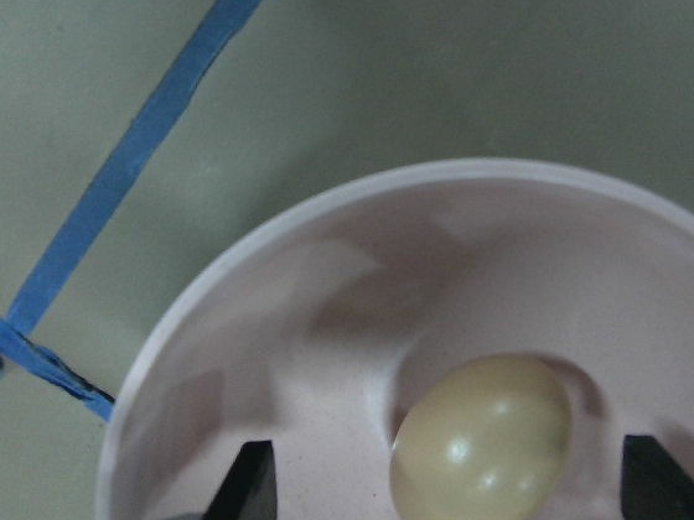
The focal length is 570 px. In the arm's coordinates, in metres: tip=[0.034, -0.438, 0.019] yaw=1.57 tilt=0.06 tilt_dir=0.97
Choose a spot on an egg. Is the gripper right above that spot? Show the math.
Egg: pixel (483, 443)
Where the gripper would land: (444, 454)
Gap right in the image ≈ 0.010 m
Gap up in the image ≈ 0.008 m
Image right, in the arm's axes = (cos(yaw), sin(yaw)) = (cos(1.57), sin(1.57)) = (0.001, 1.000)
Image up, in the arm's axes = (-sin(yaw), cos(yaw)) = (-1.000, 0.001)
Move = gap right * image right + gap up * image up = 0.010 * (0.001, 1.000) + 0.008 * (-1.000, 0.001) = (-0.008, 0.010) m
Target = tip + move = (0.034, -0.438) + (-0.008, 0.010) = (0.026, -0.428) m
Distance to move = sqrt((-0.008)^2 + 0.010^2) = 0.013 m
Lined up (within 0.02 m)? 0.013 < 0.02, so yes
